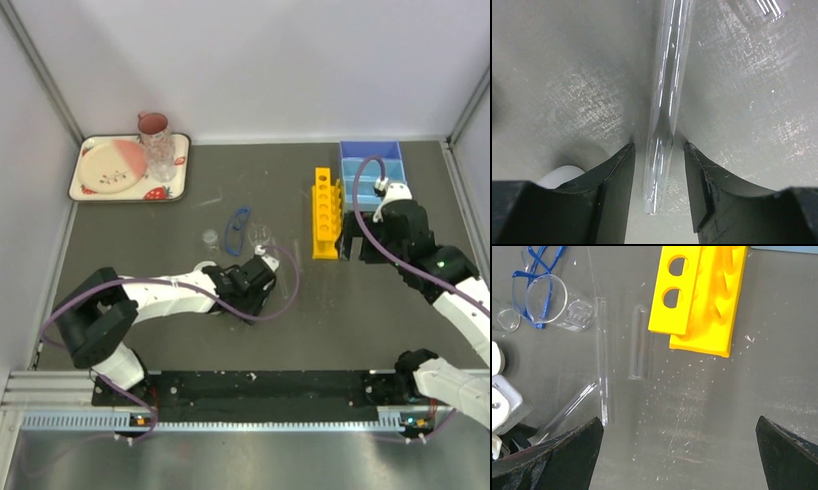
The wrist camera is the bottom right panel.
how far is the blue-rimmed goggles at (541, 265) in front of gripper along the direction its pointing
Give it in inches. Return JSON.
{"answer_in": 12.4}

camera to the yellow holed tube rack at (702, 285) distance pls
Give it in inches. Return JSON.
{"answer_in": 10.2}

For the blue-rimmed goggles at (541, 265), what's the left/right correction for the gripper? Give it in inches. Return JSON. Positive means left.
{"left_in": 8.4}

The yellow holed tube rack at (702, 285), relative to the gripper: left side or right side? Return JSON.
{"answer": "right"}

